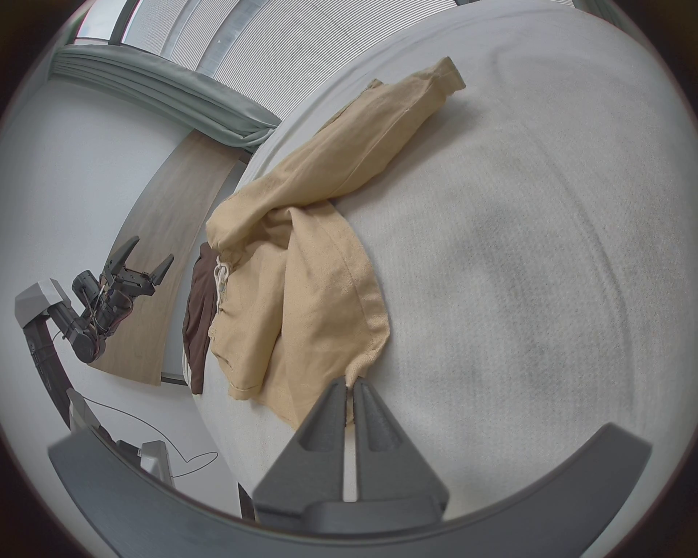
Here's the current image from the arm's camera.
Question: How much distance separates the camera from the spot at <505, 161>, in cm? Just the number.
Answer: 7.6

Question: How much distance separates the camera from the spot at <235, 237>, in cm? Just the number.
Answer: 23.2

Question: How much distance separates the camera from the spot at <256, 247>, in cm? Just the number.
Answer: 22.7

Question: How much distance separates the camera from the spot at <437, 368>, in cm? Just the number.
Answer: 7.6

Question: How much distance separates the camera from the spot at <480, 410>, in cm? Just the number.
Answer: 5.7

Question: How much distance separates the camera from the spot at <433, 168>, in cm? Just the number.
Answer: 11.0

